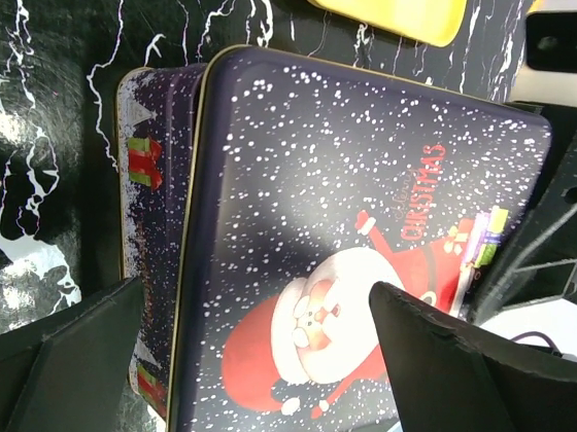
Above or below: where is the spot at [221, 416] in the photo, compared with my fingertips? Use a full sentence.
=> In the photo, the spot at [221, 416] is below the fingertips.
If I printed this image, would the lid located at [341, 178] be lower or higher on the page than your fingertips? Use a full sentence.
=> In the image, the lid located at [341, 178] appears higher than the fingertips.
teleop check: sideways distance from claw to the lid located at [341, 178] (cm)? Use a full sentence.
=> The left/right displacement of the lid located at [341, 178] relative to the tool tip is 3.0 cm to the right.
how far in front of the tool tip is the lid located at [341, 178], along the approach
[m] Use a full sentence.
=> The along-axis distance from the fingertips to the lid located at [341, 178] works out to 0.027 m.
